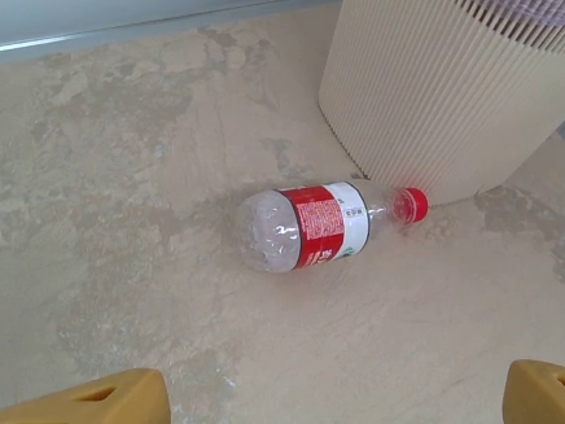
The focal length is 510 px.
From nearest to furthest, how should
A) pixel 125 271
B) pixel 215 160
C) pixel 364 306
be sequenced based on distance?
1. pixel 125 271
2. pixel 364 306
3. pixel 215 160

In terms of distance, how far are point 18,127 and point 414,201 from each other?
34.5 centimetres

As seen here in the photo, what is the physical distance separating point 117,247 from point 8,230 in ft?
0.249

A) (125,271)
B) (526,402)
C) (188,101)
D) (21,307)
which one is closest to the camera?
(526,402)

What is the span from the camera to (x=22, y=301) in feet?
1.159

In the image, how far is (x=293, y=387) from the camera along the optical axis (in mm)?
356

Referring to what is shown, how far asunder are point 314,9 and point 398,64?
1.014 feet

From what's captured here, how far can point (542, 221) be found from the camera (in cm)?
52.5

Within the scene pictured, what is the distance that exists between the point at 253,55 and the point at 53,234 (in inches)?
12.09

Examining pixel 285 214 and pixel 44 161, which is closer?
pixel 285 214

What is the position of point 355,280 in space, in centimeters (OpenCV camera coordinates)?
(6.2, 5.8, 42.2)

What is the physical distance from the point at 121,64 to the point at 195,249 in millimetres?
232

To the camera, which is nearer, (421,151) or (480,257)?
(421,151)

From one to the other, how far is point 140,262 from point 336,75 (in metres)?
0.261

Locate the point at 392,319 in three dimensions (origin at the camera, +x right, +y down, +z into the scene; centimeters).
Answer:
(9.0, 8.8, 40.7)

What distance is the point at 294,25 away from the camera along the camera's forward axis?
2.110ft

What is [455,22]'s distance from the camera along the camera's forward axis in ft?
1.164

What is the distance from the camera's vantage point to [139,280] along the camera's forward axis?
0.381 metres

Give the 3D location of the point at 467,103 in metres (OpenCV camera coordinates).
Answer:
(0.144, -0.085, 0.380)

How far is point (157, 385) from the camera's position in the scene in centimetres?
9.3

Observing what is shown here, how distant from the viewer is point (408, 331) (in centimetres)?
40.4

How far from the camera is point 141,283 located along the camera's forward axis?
0.379 metres

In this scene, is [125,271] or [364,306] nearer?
[125,271]
